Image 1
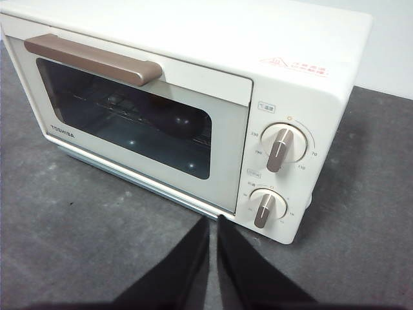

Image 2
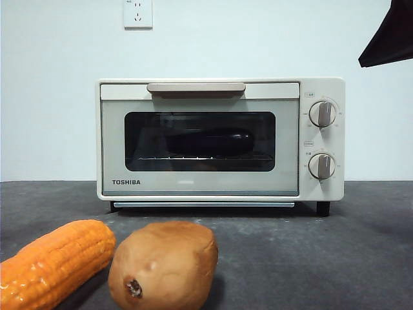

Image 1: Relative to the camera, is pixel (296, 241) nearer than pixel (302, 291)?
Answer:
no
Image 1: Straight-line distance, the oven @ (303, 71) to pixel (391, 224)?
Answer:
about 26.1 cm
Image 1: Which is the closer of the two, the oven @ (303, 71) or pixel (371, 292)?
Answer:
the oven @ (303, 71)
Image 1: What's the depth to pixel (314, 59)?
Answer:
about 22.4 cm
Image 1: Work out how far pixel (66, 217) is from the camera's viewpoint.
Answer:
about 35.0 cm
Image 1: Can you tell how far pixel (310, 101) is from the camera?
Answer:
about 19.8 cm
